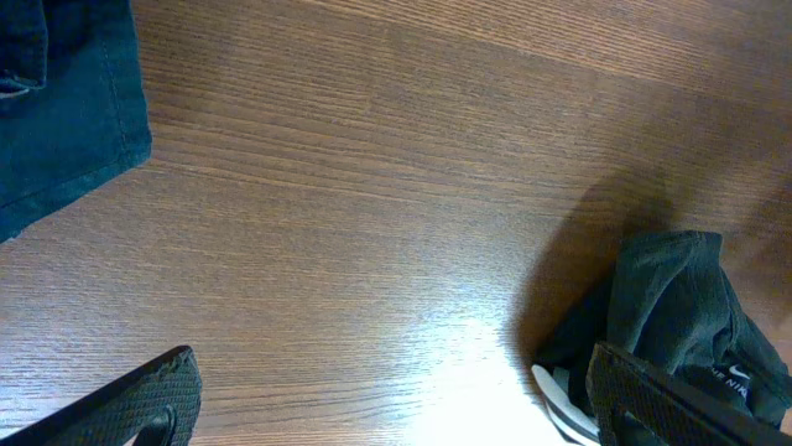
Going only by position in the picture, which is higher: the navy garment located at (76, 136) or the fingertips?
The navy garment located at (76, 136) is higher in the picture.
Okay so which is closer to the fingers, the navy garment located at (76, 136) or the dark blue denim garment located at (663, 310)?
It would be the navy garment.
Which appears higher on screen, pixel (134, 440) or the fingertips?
The fingertips are higher in the camera image.
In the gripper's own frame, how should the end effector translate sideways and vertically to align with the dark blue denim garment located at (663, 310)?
Go 189 mm right and 106 mm down.
